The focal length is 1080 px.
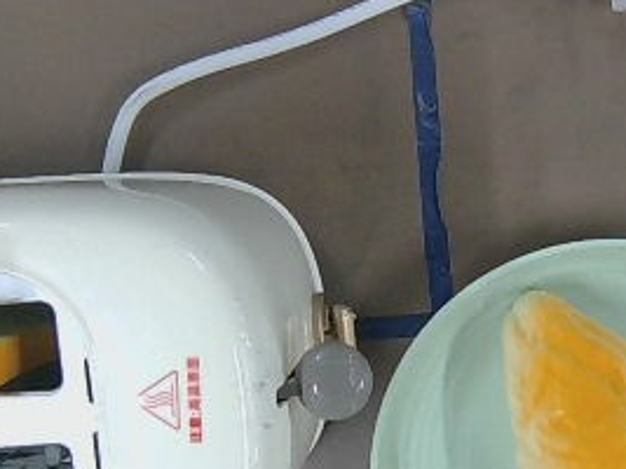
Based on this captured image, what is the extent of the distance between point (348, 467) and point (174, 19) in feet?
0.67

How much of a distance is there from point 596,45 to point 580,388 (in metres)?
0.14

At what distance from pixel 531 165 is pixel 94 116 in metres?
0.18

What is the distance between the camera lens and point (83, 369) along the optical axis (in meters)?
0.32

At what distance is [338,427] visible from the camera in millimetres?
476

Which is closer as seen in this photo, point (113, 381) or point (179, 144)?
point (113, 381)

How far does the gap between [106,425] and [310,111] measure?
0.628 feet

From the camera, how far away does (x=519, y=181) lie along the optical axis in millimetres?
460

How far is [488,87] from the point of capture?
1.505ft

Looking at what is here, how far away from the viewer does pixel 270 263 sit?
1.151 ft

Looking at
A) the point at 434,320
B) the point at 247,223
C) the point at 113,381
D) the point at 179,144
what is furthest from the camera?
the point at 179,144

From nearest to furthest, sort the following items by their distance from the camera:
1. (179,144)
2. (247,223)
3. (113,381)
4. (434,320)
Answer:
(113,381)
(247,223)
(434,320)
(179,144)

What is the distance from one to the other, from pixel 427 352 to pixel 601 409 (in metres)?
0.08

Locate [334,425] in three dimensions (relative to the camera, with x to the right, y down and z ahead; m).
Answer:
(0.009, 0.084, 0.476)

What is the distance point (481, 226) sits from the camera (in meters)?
0.46

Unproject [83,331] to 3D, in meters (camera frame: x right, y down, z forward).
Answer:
(-0.065, 0.028, 0.318)

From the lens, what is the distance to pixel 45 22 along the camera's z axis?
1.563ft

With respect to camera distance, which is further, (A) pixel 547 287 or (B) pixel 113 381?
(A) pixel 547 287

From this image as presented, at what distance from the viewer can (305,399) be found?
0.34m

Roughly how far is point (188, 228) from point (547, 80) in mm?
202

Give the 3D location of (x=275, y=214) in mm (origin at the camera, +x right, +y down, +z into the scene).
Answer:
(-15, -8, 445)

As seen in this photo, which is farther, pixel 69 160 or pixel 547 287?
pixel 69 160

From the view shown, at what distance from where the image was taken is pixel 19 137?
48.1 centimetres
